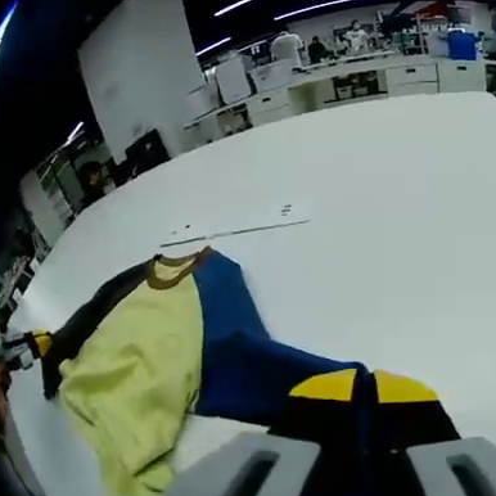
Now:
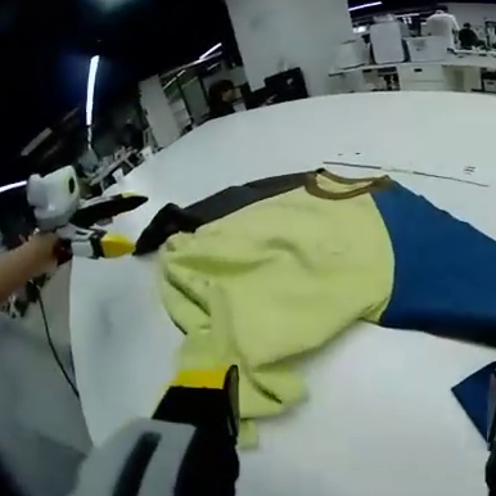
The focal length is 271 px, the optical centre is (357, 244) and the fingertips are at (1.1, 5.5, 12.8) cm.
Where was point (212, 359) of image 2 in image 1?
[116, 471]
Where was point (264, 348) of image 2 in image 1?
[137, 456]
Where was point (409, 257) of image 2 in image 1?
[217, 335]
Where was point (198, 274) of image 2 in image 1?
[86, 396]
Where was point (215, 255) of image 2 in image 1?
[92, 374]
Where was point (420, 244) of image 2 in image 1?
[228, 319]
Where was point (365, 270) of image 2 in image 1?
[190, 361]
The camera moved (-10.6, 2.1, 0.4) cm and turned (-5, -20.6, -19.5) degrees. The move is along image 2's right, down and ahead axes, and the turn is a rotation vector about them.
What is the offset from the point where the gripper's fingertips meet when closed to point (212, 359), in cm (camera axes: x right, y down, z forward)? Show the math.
Match in image 1: (116, 471)
Lens distortion: too large to triangulate
Estimated depth ~ 20.2 cm
Right of the camera ~ -13.0 cm
Down from the camera ~ 10.3 cm
Offset = (right, down, depth) - fingertips = (-13.0, 10.3, 20.2) - (1.1, 5.5, 12.8) = (-14.1, 4.8, 7.4) cm
Is that point where the fingertips would close? no
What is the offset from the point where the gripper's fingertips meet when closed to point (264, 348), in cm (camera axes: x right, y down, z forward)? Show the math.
Match in image 1: (137, 456)
Lens distortion: too large to triangulate
Estimated depth ~ 18.8 cm
Right of the camera ~ -7.2 cm
Down from the camera ~ 8.0 cm
Offset = (right, down, depth) - fingertips = (-7.2, 8.0, 18.8) - (1.1, 5.5, 12.8) = (-8.3, 2.5, 6.0) cm
Is that point where the fingertips would close? no
